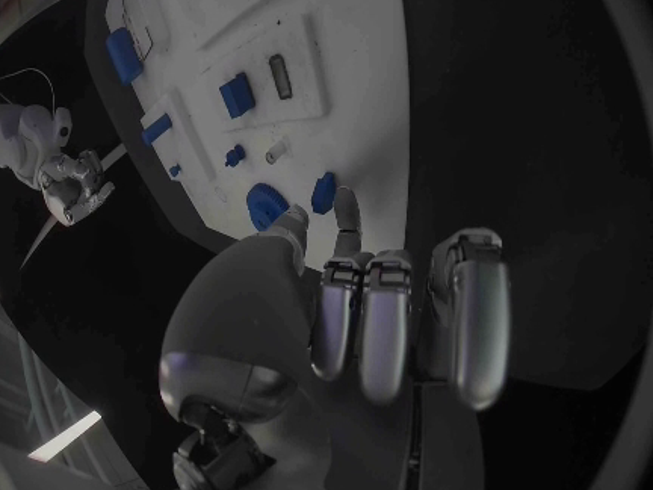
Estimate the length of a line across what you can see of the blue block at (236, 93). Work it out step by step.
Actual size ≈ 2.1 cm
Endpoints: (231, 80), (244, 112)
Apparent size = sqrt((244 - 231)^2 + (112 - 80)^2) = 35 px
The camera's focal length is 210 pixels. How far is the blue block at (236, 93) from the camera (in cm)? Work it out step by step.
Distance from the camera = focal length * actual size / apparent size = 210 * 2.1 / 35 = 12.6 cm
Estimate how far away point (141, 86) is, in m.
0.226
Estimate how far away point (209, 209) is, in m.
0.350
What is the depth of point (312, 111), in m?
0.122
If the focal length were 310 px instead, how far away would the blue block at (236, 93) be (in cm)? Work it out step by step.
Distance from the camera = focal length * actual size / apparent size = 310 * 2.1 / 35 = 18.6 cm
